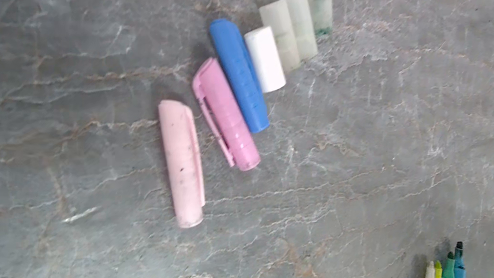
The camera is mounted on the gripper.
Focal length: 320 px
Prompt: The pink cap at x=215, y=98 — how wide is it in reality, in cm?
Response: 1.8 cm.

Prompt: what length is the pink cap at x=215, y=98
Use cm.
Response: 5.7 cm.

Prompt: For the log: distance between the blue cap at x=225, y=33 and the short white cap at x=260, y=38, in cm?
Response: 2.0 cm.

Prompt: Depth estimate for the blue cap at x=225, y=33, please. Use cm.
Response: 15.7 cm.

